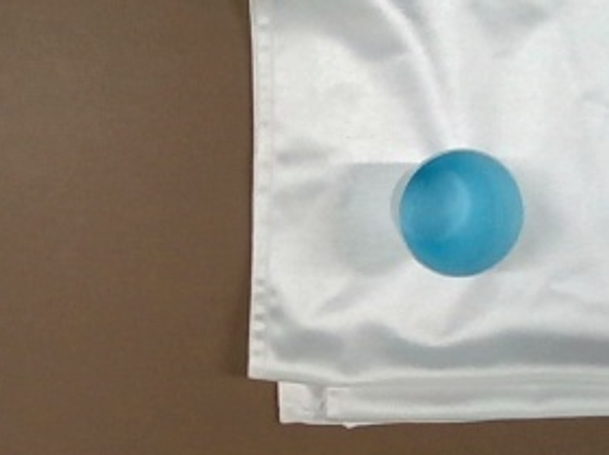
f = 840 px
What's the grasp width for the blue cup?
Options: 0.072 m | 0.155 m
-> 0.072 m
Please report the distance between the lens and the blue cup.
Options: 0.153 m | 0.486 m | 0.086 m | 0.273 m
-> 0.486 m
